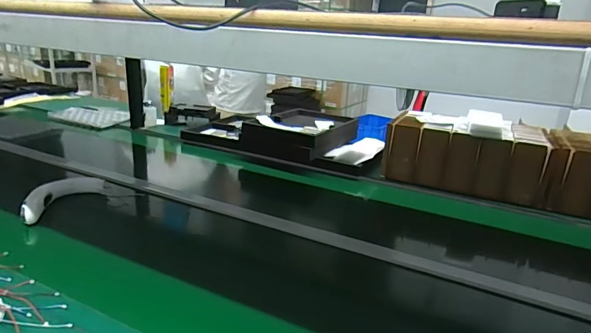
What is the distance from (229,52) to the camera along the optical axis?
40.4 cm

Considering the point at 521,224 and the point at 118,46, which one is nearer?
the point at 118,46

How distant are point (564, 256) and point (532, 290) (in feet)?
0.55

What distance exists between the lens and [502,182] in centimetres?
118.2

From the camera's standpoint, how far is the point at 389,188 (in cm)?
132.4

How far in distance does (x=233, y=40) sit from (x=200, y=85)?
6.492ft

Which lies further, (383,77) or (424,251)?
(424,251)

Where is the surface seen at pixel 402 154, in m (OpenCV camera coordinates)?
(0.341, -0.038, 1.265)

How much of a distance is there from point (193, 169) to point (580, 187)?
5.763ft

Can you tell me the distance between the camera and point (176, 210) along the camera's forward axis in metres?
2.06

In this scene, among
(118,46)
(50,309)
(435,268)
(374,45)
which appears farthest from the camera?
(435,268)

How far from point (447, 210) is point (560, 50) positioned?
42.03 inches

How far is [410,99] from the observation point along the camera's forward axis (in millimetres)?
2213

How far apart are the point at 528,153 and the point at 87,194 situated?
1.23 metres

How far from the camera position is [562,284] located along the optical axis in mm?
1203

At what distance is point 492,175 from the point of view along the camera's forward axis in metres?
1.19

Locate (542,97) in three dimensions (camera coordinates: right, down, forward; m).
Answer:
(0.182, -0.051, 0.292)

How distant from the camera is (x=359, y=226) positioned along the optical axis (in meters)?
1.42

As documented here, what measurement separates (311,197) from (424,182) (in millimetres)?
398

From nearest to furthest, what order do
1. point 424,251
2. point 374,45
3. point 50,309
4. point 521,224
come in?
point 374,45
point 50,309
point 521,224
point 424,251

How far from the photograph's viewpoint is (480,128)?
116.5 cm

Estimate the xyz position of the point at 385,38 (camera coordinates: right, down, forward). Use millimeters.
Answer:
(75, -106, 328)

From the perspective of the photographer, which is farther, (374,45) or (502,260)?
(502,260)
